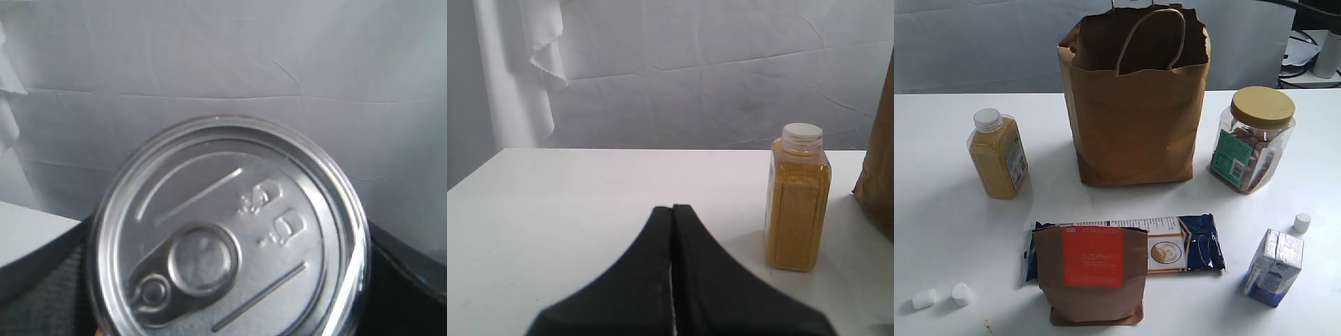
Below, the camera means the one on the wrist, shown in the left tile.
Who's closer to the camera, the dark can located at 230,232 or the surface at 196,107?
Should be the dark can located at 230,232.

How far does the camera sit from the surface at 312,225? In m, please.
Its depth is about 0.10 m.

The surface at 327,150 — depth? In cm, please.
85 cm from the camera.

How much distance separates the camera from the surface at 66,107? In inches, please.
About 40 in.

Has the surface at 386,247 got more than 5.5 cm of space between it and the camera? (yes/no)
Yes.

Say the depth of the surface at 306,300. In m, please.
The surface at 306,300 sits about 0.09 m away.

